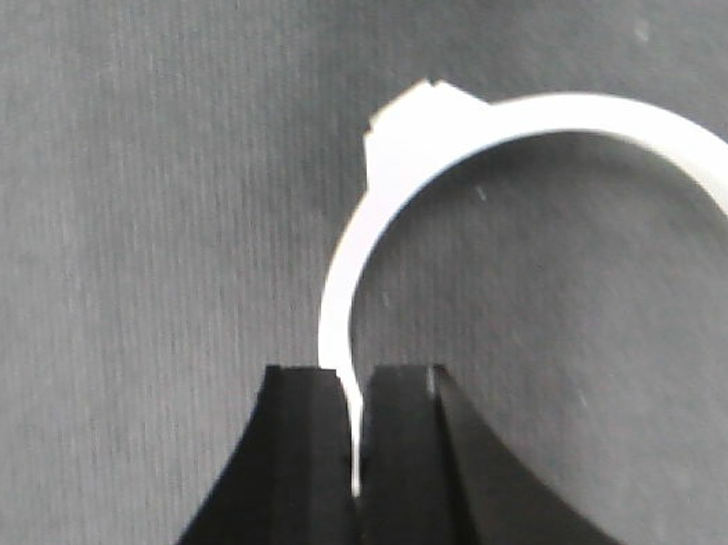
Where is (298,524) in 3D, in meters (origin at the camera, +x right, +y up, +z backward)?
(-0.007, -0.026, -0.073)

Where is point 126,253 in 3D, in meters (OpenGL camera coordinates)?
(-0.069, 0.005, -0.198)

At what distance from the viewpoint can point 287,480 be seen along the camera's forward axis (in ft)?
0.263

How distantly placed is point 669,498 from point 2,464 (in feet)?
0.642

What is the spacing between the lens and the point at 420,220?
190 mm

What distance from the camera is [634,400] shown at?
0.193 m

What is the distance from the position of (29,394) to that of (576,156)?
0.567ft

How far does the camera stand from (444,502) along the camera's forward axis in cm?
7.9

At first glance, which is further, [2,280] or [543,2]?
[2,280]

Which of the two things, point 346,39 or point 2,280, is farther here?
point 2,280

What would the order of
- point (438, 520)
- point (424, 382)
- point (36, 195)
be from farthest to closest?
point (36, 195)
point (424, 382)
point (438, 520)

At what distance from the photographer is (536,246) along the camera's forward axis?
0.188 m

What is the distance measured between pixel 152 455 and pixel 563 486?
120mm

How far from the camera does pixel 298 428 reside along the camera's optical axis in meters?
0.089

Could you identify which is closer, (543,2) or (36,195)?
(543,2)

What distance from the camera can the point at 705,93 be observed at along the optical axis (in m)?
0.177

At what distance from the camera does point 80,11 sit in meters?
0.187

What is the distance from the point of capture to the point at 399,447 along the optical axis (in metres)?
0.087

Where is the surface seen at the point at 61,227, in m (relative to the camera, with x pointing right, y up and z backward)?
(-0.088, 0.013, -0.198)

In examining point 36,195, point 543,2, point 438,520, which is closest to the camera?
point 438,520

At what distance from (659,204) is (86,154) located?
0.521 feet

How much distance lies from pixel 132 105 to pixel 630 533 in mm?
185

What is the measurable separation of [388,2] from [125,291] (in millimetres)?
111
